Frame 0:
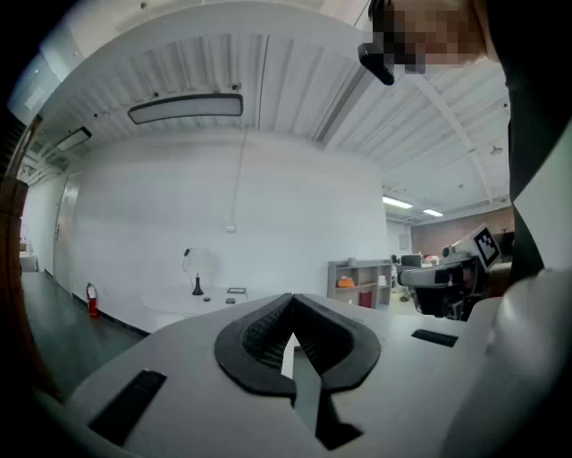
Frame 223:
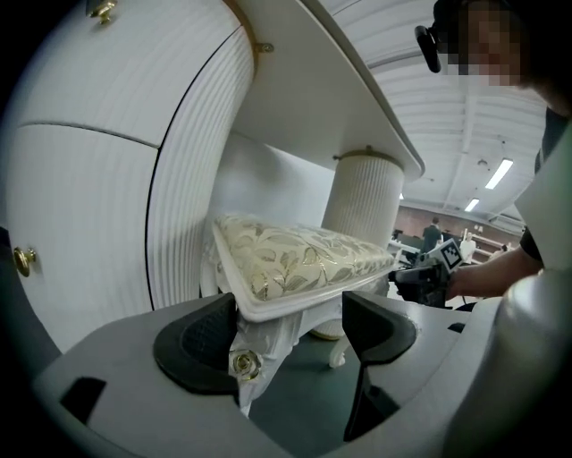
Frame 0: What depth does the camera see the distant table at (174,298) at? Roughly 0.77 m
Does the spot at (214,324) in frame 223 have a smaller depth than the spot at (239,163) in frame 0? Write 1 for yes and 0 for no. 1
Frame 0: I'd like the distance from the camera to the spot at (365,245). Roughly 1.67 m
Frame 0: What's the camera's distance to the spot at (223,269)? Roughly 1.25 m
